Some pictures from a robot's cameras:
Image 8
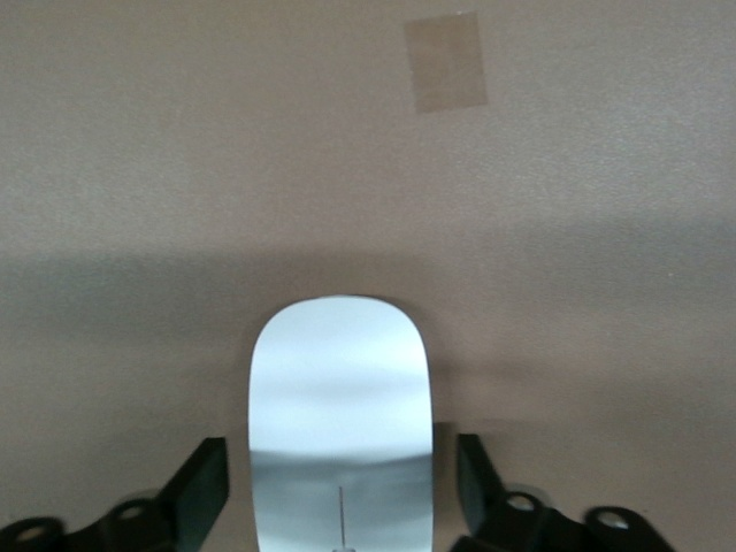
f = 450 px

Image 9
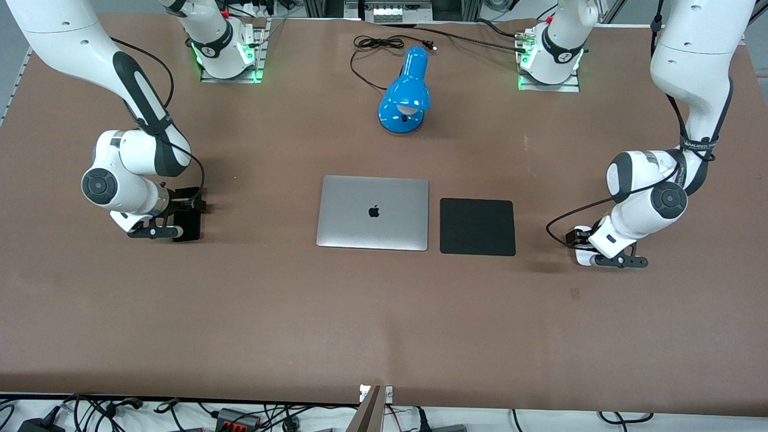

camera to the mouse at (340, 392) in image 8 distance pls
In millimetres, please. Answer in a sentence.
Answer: Its depth is about 143 mm.
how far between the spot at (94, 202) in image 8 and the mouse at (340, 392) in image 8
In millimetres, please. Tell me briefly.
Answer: Around 105 mm.
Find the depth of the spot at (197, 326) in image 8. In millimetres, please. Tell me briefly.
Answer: About 155 mm from the camera.
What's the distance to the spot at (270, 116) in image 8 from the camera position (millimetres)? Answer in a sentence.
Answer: It's about 147 mm away.
